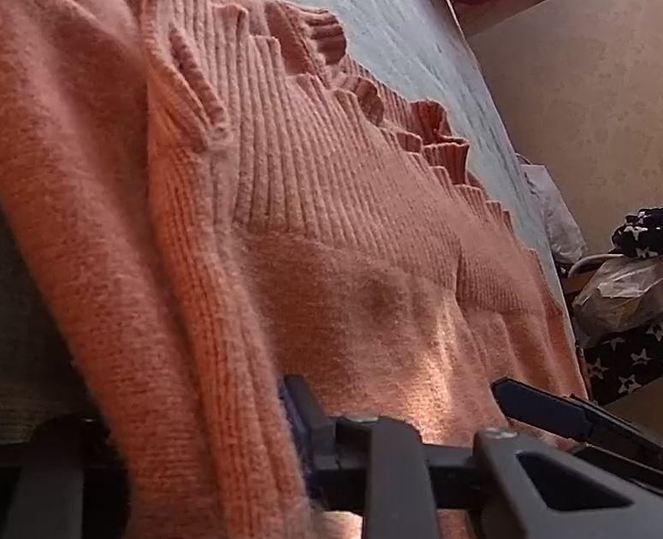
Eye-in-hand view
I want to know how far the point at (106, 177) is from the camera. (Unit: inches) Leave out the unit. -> 4.1
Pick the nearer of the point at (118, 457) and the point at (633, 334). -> point at (118, 457)
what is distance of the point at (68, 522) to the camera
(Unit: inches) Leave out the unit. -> 2.7
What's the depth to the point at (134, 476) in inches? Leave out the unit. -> 3.4
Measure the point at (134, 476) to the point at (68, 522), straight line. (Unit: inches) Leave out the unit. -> 0.7
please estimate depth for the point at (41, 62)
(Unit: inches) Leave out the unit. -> 4.0
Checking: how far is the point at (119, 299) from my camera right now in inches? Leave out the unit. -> 3.6
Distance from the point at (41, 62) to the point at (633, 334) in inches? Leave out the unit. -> 59.2
